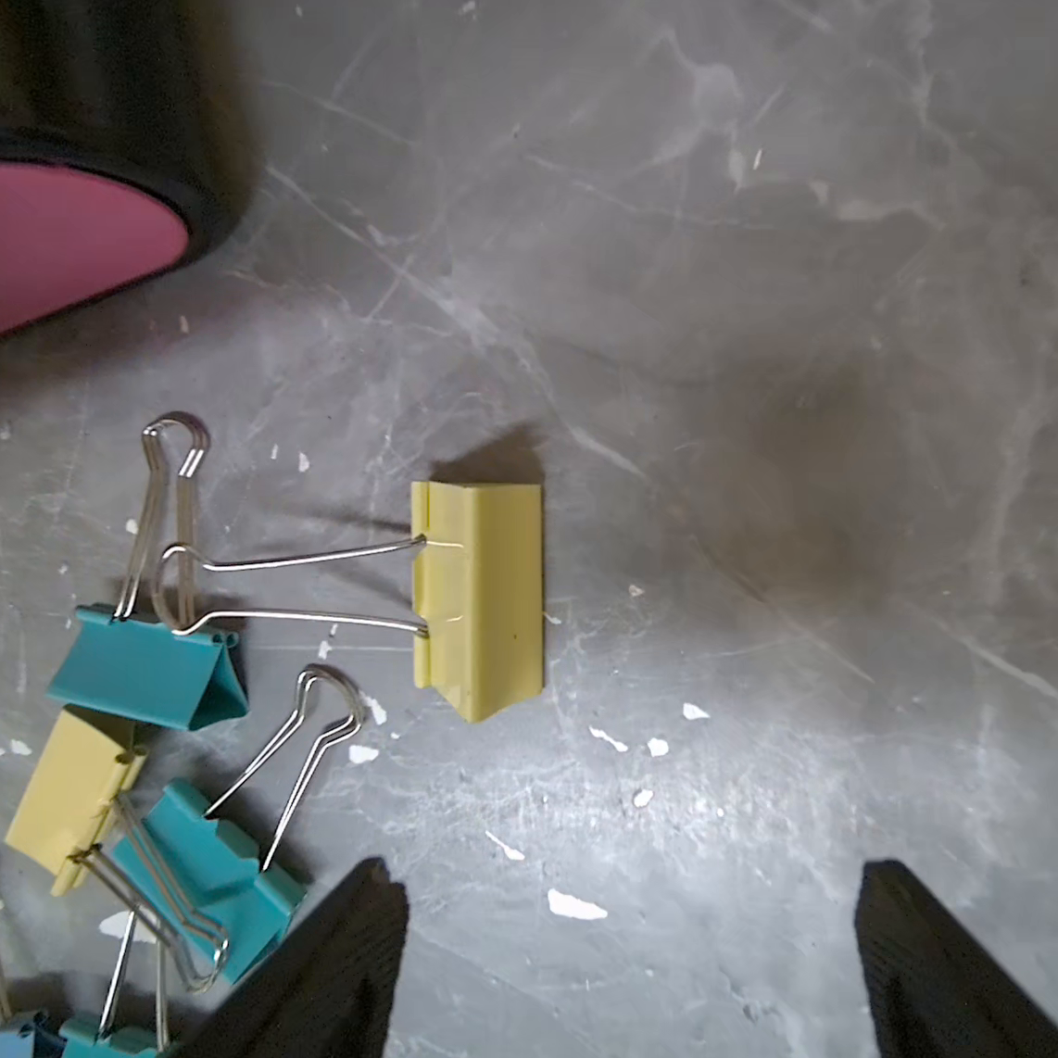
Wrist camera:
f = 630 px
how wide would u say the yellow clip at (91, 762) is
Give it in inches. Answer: about 1.1 inches
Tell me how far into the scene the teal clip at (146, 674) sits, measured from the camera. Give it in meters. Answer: about 0.177 meters
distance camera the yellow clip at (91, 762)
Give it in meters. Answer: about 0.182 meters
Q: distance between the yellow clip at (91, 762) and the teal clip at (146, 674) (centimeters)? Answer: about 3.3 centimeters
